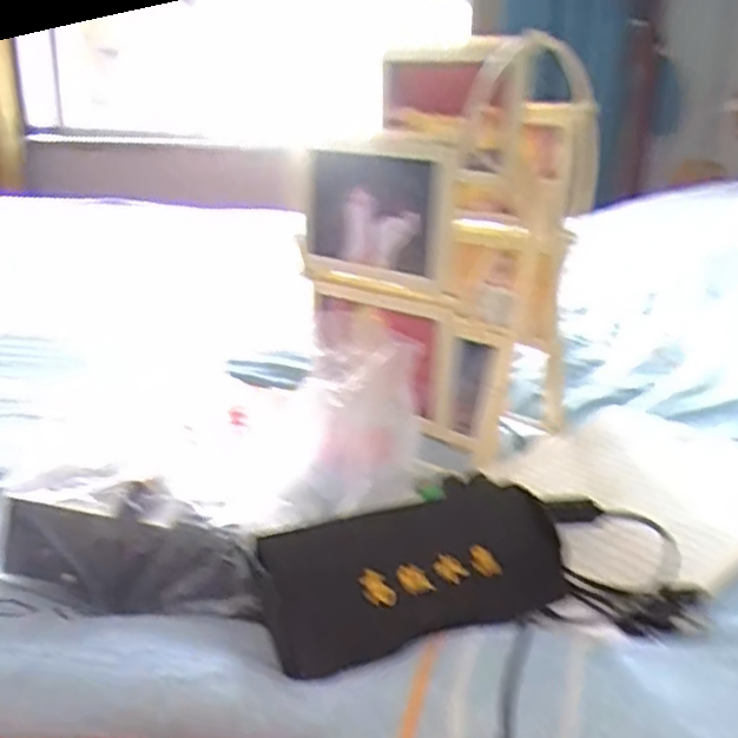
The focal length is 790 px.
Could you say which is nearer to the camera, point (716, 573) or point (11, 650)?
point (11, 650)

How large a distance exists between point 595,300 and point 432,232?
0.527m

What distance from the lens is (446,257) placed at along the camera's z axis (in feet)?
1.653

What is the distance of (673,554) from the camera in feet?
1.377

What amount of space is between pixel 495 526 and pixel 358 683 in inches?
4.64

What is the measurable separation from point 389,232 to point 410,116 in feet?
0.432

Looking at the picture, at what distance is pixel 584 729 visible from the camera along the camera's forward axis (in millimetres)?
308

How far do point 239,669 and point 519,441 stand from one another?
0.346 meters

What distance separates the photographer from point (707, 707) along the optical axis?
325 millimetres

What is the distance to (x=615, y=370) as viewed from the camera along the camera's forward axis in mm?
756

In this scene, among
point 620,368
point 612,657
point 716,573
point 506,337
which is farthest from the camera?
point 620,368

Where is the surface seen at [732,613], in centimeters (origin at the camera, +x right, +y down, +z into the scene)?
(18.3, 12.3, 39.5)

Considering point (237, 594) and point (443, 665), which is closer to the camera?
point (443, 665)

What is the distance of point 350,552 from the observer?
0.359m

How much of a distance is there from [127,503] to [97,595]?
0.045 m

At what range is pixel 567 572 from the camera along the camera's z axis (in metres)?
0.410

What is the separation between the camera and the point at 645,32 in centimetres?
225.1

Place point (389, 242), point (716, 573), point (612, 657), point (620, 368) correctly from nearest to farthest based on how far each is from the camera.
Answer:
point (612, 657), point (716, 573), point (389, 242), point (620, 368)

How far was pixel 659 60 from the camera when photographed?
7.611 feet

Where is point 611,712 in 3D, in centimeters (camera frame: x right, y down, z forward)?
(9.8, 13.9, 31.8)

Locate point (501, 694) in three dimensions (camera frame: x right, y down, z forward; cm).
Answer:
(5.4, 13.2, 31.7)

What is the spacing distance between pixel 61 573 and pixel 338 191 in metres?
0.288

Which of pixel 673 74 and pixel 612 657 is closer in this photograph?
pixel 612 657
